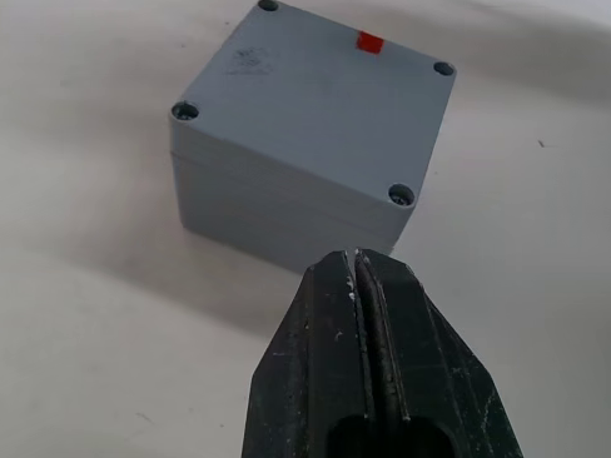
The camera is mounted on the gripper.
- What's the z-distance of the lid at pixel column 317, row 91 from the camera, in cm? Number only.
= 15.6
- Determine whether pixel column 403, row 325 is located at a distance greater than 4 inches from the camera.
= no
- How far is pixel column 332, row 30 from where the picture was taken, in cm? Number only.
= 17.6
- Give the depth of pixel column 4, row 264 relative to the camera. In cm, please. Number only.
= 16.2
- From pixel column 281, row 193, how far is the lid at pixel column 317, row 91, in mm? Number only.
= 35
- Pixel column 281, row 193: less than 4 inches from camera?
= no
